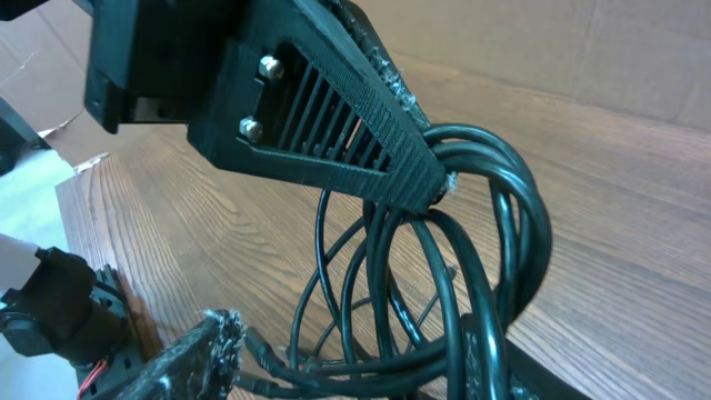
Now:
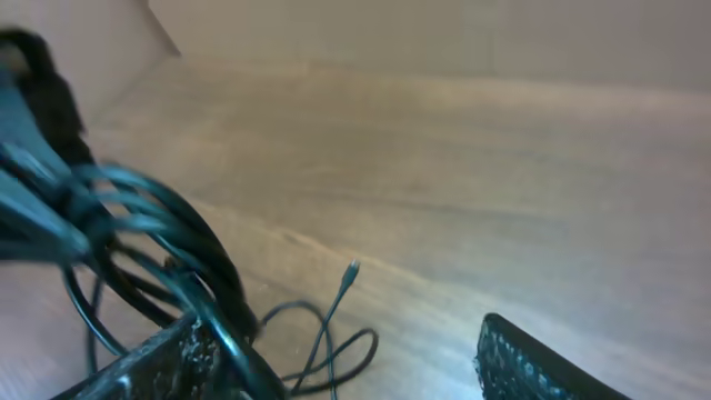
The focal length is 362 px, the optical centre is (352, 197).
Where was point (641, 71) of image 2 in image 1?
out of view
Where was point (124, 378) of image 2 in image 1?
on the gripper
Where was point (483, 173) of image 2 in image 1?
[638, 225]
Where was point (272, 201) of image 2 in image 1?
hidden
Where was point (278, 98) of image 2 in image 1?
[422, 92]
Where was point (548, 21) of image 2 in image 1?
out of view
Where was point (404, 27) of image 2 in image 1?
[584, 50]
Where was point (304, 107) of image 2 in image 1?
[447, 106]
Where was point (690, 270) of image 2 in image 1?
out of view
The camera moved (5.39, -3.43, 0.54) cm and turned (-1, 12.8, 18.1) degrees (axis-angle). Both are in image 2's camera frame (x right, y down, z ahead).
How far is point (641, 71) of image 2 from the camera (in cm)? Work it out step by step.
Match in image 1: out of view, so can't triangulate
Depth ≈ 49.0 cm
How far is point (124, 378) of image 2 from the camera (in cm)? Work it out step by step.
Match in image 1: it moves with the camera, so can't triangulate
Depth ≈ 6.0 cm
